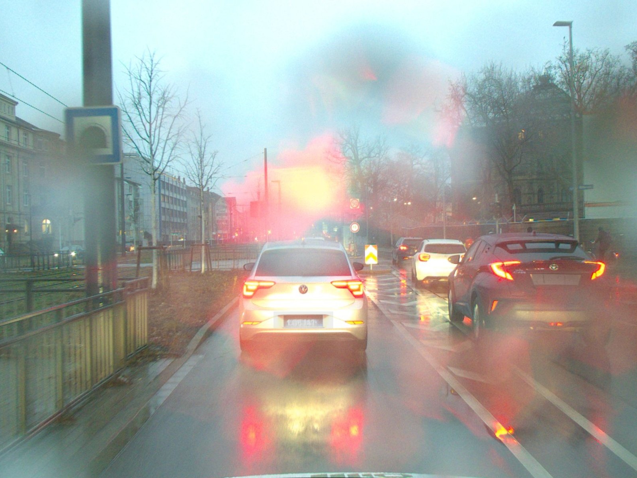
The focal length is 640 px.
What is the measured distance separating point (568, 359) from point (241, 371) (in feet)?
13.2

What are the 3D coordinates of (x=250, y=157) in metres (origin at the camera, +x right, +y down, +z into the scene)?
(-0.79, -0.91, 7.50)

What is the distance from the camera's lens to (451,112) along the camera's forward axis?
60.6 meters

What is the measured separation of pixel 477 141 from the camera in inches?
2129

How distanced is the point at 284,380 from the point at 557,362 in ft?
11.2

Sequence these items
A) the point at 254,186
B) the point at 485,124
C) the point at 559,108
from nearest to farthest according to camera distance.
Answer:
the point at 254,186 → the point at 559,108 → the point at 485,124

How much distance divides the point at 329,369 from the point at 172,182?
278 cm

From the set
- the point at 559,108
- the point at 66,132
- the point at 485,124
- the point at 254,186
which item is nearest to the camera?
the point at 66,132

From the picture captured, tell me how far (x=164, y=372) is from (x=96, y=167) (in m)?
2.27

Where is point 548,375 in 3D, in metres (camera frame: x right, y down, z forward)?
(2.88, 1.62, 8.03)

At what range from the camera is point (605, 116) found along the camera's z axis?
4041 cm

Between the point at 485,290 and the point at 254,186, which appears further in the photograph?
the point at 485,290

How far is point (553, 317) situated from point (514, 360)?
0.71 metres

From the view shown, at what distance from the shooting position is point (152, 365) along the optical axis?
7.55 metres

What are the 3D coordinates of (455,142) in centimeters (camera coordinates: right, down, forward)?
(1281, -863, 5995)

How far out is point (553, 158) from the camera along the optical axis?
26.7 ft

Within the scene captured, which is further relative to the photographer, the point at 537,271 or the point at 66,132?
the point at 537,271

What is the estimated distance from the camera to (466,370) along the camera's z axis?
7346 mm

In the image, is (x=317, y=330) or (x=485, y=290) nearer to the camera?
(x=317, y=330)

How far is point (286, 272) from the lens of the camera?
25.7 feet

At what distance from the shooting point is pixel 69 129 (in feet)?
22.8

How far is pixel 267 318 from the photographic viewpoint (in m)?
7.79

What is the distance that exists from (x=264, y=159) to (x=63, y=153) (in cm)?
217
